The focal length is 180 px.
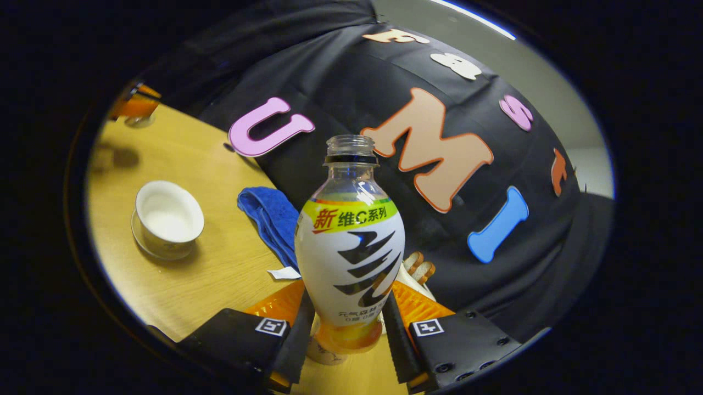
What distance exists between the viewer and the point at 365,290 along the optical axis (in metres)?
0.070

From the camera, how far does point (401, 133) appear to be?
534mm

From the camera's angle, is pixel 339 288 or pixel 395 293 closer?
pixel 339 288

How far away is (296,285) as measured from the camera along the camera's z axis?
0.356 ft

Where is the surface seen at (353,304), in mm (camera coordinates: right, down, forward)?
(1, 56, 72)

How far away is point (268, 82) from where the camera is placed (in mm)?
620

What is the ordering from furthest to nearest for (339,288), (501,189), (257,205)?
(501,189)
(257,205)
(339,288)

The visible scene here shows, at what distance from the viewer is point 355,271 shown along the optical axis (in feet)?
0.215

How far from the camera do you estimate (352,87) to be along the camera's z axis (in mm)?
585

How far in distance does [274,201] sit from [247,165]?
11.35 inches

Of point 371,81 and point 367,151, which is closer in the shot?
point 367,151

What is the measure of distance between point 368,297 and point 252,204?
0.372m

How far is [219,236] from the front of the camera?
0.230m

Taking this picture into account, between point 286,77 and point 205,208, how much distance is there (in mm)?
810

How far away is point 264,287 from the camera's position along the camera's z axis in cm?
22.0

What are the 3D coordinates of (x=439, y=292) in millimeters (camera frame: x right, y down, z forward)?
(309, 358, 482)

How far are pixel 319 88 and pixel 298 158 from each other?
1.266ft
